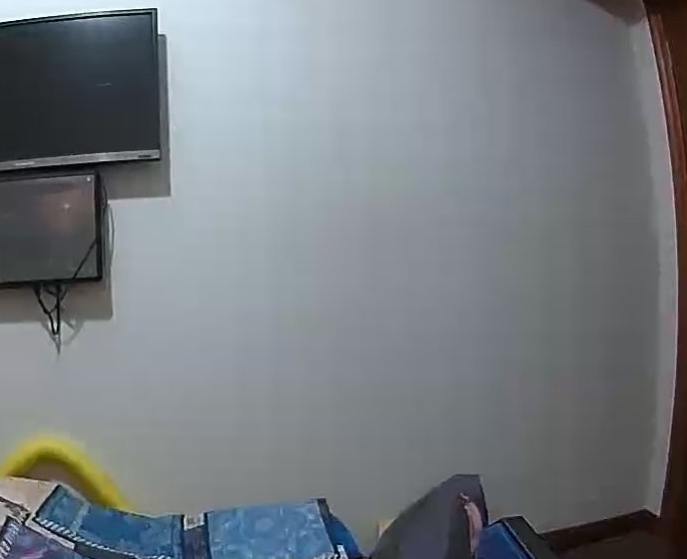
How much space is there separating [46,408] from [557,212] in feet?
5.546

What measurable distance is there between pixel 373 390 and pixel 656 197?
1.302m

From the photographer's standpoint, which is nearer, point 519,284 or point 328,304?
point 328,304

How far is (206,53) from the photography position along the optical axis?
167.3cm

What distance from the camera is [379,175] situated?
180.0cm

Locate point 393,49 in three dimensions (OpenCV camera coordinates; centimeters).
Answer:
(17.6, -70.7, 182.5)

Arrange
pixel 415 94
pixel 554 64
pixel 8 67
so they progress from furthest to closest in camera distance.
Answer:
pixel 554 64, pixel 415 94, pixel 8 67

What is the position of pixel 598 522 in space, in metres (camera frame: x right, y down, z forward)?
(0.989, 0.849, 2.042)

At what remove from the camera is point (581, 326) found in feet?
6.543

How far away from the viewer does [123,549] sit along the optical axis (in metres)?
0.910

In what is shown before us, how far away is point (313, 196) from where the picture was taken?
1.747m

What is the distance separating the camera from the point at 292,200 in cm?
173.0

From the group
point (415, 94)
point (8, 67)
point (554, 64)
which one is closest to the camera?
point (8, 67)

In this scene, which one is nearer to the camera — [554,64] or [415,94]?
[415,94]

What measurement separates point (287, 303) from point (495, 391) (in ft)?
2.368

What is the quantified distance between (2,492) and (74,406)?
0.725 metres

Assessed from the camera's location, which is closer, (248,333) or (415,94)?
(248,333)

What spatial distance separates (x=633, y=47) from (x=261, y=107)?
148.4 cm

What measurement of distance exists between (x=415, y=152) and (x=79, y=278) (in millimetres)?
1029

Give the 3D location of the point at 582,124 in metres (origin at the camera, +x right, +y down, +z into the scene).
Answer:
(0.849, -0.544, 2.009)

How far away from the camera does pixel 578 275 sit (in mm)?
1990

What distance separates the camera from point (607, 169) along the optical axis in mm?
2034

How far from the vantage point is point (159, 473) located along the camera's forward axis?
5.312 ft
